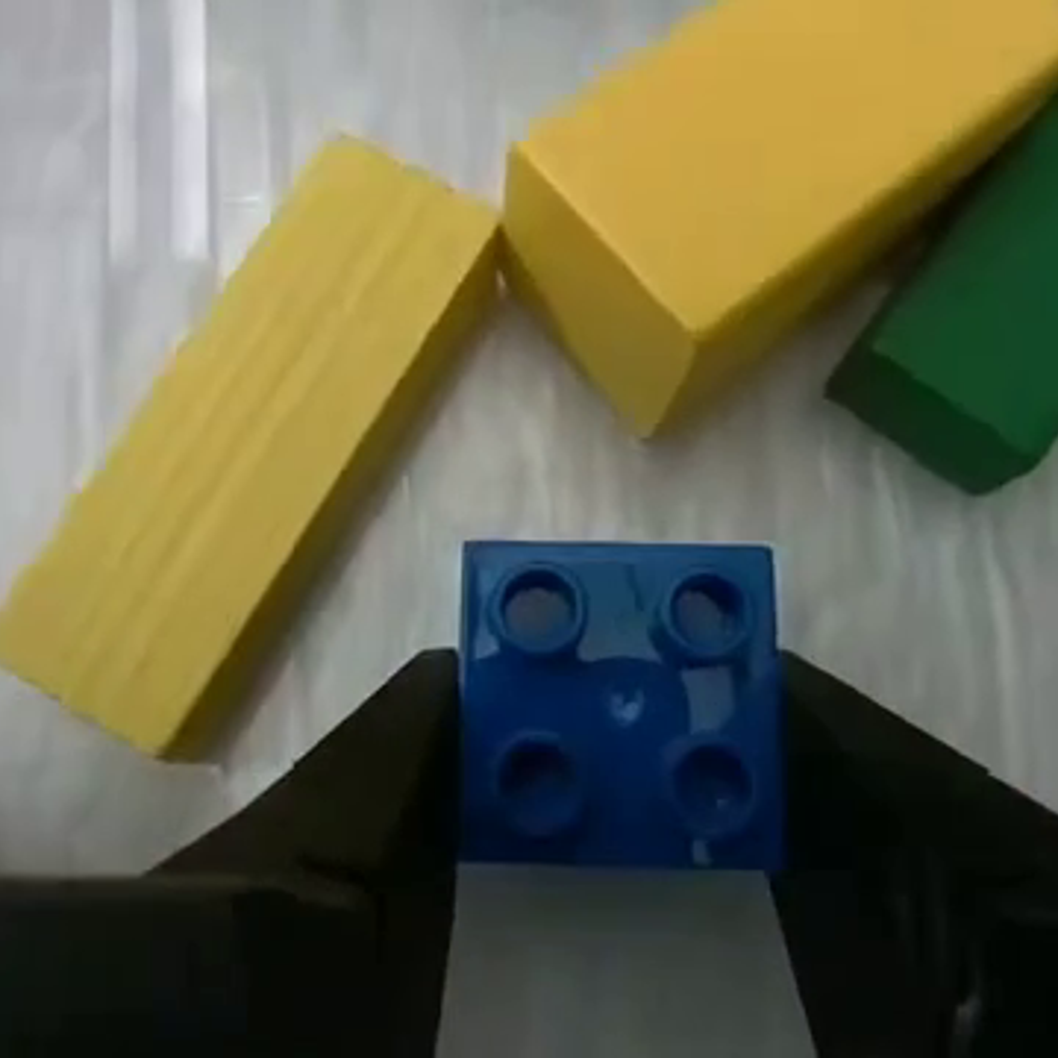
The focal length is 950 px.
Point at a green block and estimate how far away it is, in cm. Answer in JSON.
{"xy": [968, 371], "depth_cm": 10.9}
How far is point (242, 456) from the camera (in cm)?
10.4
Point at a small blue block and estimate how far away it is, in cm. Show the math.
Position in the image: (621, 674)
Edge pixels: (619, 866), (625, 546)
Apparent size = sqrt((625 - 619)^2 + (866 - 546)^2) = 320 px
True size ≈ 3.0 cm
Depth = focal length * true size / apparent size = 950 * 3.0 / 320 = 8.9 cm
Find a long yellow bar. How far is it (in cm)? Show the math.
Position in the image: (151, 601)
Edge pixels: (81, 712), (425, 175)
Apparent size = sqrt((425 - 81)^2 + (712 - 175)^2) = 638 px
True size ≈ 7.1 cm
Depth = focal length * true size / apparent size = 950 * 7.1 / 638 = 10.6 cm
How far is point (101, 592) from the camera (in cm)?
10.0
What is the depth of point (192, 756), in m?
0.106
